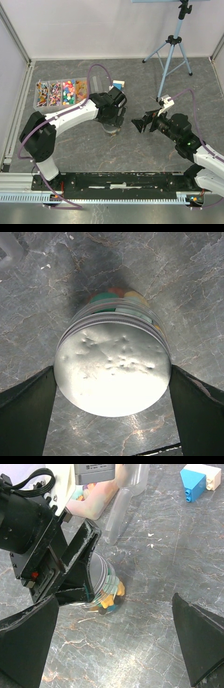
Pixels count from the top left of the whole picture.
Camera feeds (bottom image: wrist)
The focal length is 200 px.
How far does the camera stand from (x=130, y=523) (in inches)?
15.91

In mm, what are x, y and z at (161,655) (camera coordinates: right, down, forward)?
(68, 108, 271)

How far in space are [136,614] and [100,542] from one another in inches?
6.86

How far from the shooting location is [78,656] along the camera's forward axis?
1.047ft

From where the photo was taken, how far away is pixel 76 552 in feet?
0.609

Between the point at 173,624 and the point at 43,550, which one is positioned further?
the point at 173,624

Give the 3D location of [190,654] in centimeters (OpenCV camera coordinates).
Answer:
(4.4, 4.5, 11.2)

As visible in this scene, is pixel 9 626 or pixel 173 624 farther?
pixel 173 624

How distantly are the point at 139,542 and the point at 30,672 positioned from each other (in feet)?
1.006

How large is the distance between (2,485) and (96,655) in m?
0.250

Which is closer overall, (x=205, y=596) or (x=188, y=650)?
(x=188, y=650)

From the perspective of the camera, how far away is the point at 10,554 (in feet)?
0.770

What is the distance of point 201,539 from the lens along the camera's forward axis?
0.326 meters

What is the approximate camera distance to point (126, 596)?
0.333 meters

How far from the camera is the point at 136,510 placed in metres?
0.413

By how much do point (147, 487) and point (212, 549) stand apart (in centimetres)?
20.7

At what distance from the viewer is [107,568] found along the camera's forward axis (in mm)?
291
